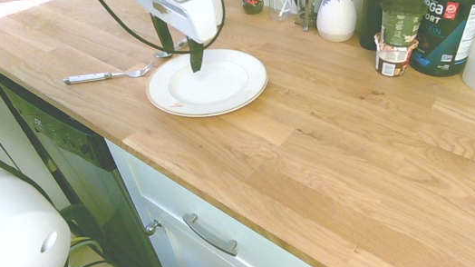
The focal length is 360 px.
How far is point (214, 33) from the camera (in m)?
0.599
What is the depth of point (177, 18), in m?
0.601
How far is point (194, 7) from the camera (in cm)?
55.2
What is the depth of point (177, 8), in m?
0.589
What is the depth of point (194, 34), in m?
0.591
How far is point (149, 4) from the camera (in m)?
0.643
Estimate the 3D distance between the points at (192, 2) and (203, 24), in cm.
3.9
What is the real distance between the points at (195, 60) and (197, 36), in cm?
8.3
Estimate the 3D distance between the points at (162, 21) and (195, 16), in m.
0.154
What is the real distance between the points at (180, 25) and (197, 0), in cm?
7.0
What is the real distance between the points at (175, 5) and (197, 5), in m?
0.056
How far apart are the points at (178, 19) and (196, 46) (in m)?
0.059
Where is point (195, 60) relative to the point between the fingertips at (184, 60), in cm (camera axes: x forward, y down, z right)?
-5.2, 0.7, 3.5
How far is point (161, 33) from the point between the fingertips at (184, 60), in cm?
6.6
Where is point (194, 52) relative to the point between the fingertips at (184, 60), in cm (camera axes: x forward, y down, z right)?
-6.9, -0.6, 3.8
